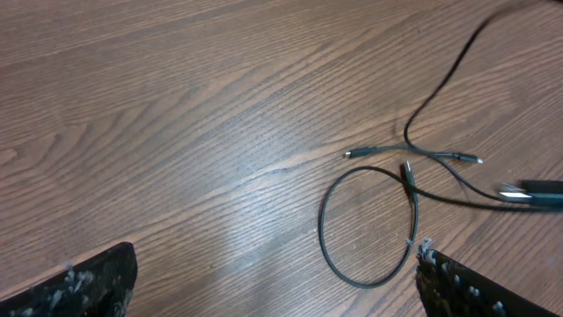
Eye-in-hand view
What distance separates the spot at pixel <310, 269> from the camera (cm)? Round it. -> 30 cm
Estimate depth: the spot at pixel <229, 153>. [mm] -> 315 mm
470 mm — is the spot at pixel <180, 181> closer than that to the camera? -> yes
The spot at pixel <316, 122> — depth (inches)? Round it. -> 14 in
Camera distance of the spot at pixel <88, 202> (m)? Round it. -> 0.28 m
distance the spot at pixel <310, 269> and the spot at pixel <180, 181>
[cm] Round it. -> 16 cm
